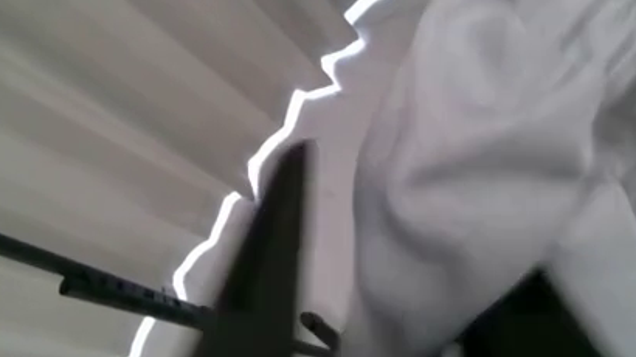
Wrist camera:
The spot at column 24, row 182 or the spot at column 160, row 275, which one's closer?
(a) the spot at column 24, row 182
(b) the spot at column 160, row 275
(a) the spot at column 24, row 182

